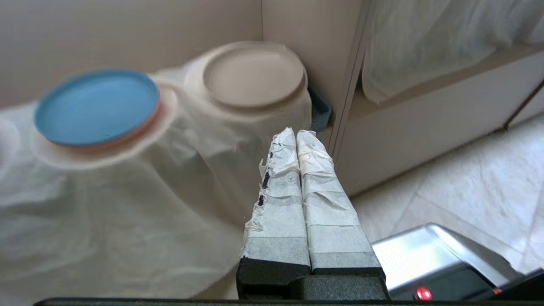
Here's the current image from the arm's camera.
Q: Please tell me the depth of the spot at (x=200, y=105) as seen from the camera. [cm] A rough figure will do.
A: approximately 50 centimeters
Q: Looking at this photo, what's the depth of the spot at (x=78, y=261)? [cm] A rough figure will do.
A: approximately 40 centimeters
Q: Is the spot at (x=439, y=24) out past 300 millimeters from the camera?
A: yes
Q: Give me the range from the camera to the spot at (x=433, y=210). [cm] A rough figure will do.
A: approximately 88 centimeters
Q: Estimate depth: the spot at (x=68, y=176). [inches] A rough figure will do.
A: approximately 16 inches
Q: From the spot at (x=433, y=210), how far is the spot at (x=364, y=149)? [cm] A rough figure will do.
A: approximately 40 centimeters
